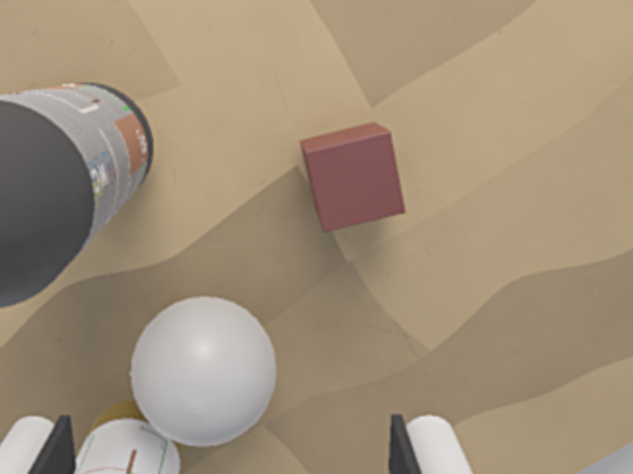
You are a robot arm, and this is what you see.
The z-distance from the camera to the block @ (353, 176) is 21.6 centimetres.
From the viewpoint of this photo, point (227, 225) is 24.9 centimetres away.
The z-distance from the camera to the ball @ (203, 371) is 20.8 centimetres.
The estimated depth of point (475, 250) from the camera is 26.2 centimetres.
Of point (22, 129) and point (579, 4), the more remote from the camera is point (579, 4).
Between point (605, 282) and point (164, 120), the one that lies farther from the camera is point (605, 282).
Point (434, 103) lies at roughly 24.2 centimetres from the camera.
